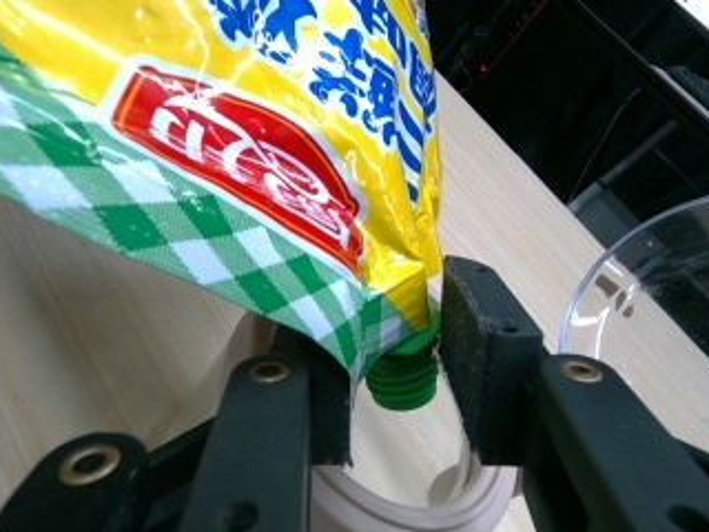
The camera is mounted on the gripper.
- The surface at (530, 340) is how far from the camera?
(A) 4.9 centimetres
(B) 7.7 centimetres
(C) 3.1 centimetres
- (B) 7.7 centimetres
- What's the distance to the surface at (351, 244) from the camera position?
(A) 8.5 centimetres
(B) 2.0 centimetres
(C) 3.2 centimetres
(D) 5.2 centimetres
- (A) 8.5 centimetres
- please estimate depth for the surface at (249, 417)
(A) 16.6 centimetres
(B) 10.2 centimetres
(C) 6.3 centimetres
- (C) 6.3 centimetres
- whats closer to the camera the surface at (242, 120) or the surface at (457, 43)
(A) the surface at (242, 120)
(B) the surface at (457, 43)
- (A) the surface at (242, 120)
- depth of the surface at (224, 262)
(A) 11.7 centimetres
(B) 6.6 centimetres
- (B) 6.6 centimetres
